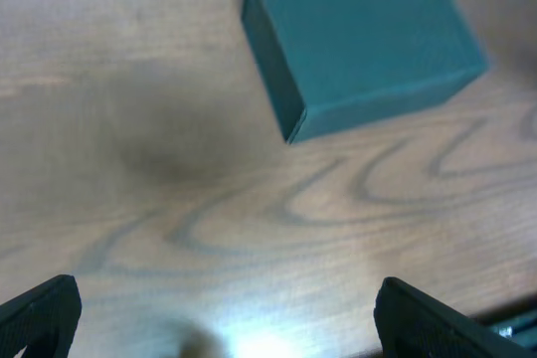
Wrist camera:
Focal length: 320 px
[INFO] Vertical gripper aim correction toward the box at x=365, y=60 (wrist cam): up
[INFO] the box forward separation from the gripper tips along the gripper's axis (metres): 0.262
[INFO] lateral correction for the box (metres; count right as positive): 0.137
